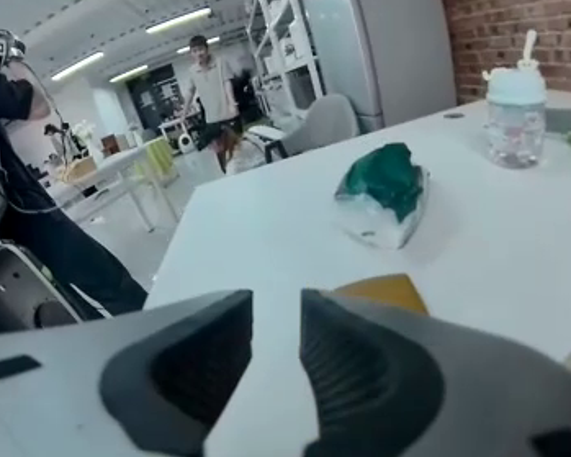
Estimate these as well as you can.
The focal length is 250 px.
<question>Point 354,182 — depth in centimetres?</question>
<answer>around 28.2 centimetres</answer>
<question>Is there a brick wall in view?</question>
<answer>Yes, there's a brick wall in the background.</answer>
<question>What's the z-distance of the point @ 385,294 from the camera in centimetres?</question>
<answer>around 20.9 centimetres</answer>
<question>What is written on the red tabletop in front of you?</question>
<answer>The tabletop is white, with no visible writing.</answer>
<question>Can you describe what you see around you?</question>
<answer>I'm over a white table in a bright indoor workspace, with my dark gripper jaws open in front of me. On the table are a crumpled green and white packet, a clear bottle with a pale lid and a mustard-yellow object partly hidden by my gripper. Behind it are a grey chair, shelves, a brick wall and a couple of people.</answer>
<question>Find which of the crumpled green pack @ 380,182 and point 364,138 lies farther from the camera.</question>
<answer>point 364,138</answer>
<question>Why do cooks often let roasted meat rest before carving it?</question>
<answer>Resting helps the meat hold on to more of its juices when it's cut.</answer>
